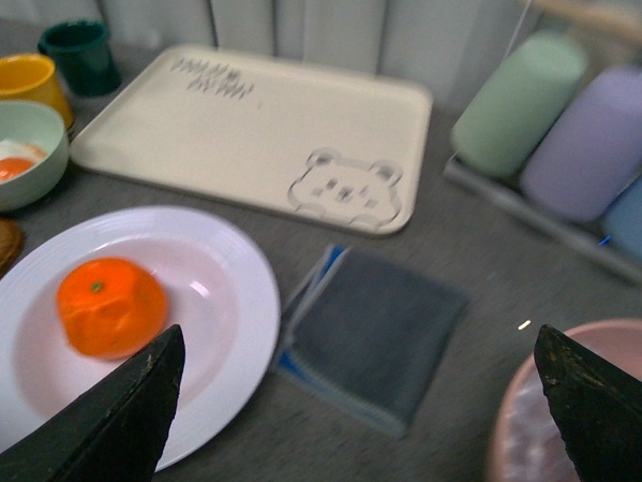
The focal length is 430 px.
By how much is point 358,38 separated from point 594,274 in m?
0.38

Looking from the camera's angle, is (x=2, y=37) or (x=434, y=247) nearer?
(x=434, y=247)

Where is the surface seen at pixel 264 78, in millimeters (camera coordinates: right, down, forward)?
(-79, -224, 589)

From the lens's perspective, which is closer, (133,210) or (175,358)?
(175,358)

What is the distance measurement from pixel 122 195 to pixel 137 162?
0.163 ft

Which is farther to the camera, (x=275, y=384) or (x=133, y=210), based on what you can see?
(x=133, y=210)

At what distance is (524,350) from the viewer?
0.35 metres

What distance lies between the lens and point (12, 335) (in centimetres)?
30.1

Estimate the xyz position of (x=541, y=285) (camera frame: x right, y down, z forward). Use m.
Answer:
(0.202, 0.040, 0.391)

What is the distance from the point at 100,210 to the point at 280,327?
0.763 ft

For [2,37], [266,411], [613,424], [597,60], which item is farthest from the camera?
[2,37]

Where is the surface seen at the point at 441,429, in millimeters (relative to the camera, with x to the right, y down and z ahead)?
(86, 135, 305)

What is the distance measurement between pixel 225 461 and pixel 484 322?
232mm

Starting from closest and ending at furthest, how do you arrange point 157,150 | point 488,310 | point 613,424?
point 613,424 → point 488,310 → point 157,150

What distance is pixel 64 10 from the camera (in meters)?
0.62

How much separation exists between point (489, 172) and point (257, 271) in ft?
0.88

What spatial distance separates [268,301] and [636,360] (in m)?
0.25

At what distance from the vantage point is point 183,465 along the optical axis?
0.28 m

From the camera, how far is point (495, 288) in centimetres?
38.7

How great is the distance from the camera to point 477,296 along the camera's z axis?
380mm

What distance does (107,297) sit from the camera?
0.958ft

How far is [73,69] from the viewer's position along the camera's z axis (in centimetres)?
51.8

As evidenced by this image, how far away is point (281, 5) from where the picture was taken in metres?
0.55
